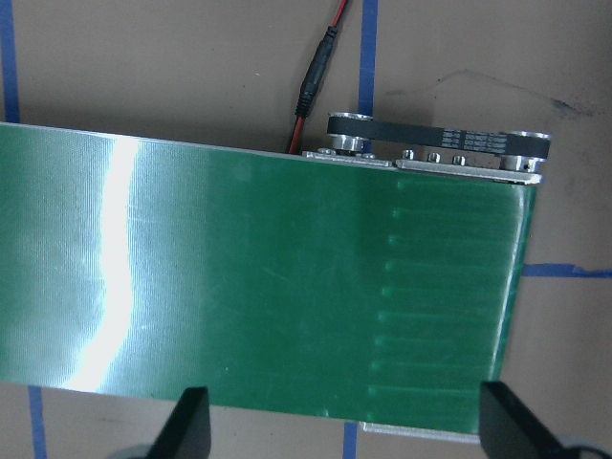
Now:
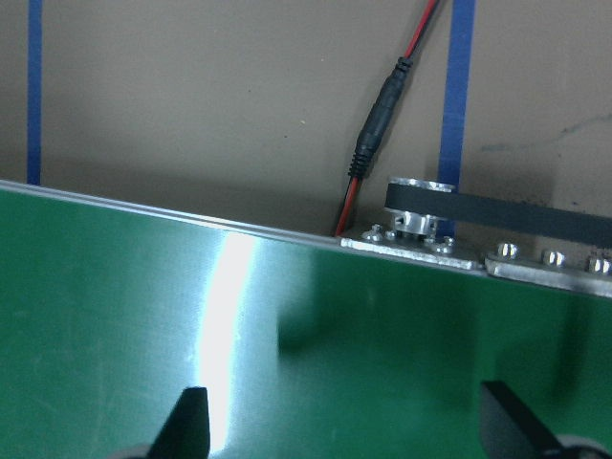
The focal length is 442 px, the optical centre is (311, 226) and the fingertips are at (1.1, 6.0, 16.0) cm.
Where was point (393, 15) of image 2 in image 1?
out of view
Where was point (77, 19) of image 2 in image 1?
out of view
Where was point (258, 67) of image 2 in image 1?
[218, 30]
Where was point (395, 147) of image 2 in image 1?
[327, 93]
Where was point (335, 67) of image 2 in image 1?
[280, 32]
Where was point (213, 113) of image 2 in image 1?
[183, 67]
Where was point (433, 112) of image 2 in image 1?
[353, 67]
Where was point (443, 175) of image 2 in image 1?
[361, 112]
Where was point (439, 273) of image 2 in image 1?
[368, 170]
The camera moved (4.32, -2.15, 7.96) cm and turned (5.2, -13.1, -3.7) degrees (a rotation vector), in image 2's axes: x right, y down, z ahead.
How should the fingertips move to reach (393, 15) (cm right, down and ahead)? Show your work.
In image 1: out of view, so can't triangulate
Depth by eye ~ 21.2 cm
Right of the camera = (x - centre x) * depth / focal length = (393 - 311) * 21.2 / 442 = 3.9 cm
Down from the camera = (y - centre y) * depth / focal length = (15 - 226) * 21.2 / 442 = -10.1 cm
From the fingertips = (right, down, depth) - fingertips = (3.9, -10.1, 21.2) - (1.1, 6.0, 16.0) = (2.8, -16.1, 5.2) cm
Between the fingers? no
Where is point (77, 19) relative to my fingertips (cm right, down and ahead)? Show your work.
In image 1: out of view, so can't triangulate
Depth by eye ~ 25.6 cm
Right of the camera = (x - centre x) * depth / focal length = (77 - 311) * 25.6 / 442 = -13.6 cm
Down from the camera = (y - centre y) * depth / focal length = (19 - 226) * 25.6 / 442 = -12.0 cm
From the fingertips = (right, down, depth) - fingertips = (-13.6, -12.0, 25.6) - (1.1, 6.0, 16.0) = (-14.7, -18.0, 9.6) cm
Between the fingers? no
